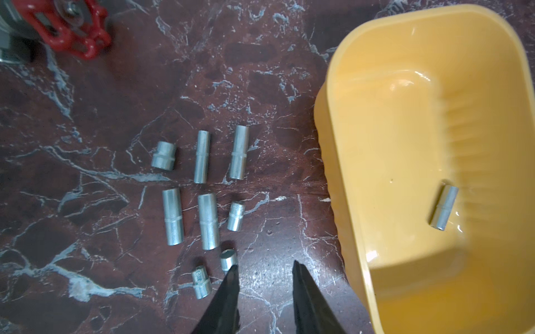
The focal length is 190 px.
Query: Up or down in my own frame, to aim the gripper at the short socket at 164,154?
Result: It's up.
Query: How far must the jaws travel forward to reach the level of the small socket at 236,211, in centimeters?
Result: I'd say 7.7 centimeters.
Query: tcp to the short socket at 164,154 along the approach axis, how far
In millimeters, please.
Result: About 92 millimeters along the axis.
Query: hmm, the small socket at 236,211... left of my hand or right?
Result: That's left.
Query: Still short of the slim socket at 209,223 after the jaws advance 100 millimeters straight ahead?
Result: No.
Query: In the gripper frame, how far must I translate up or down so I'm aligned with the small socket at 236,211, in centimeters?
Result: It's 2.7 centimeters down in the gripper's frame.
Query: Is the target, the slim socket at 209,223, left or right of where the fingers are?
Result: Left!
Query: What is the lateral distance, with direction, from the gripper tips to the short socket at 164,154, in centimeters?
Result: Just about 9.2 centimeters to the left.
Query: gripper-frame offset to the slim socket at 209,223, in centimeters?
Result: It's 5.3 centimeters to the left, 3.3 centimeters down and 6.9 centimeters forward.
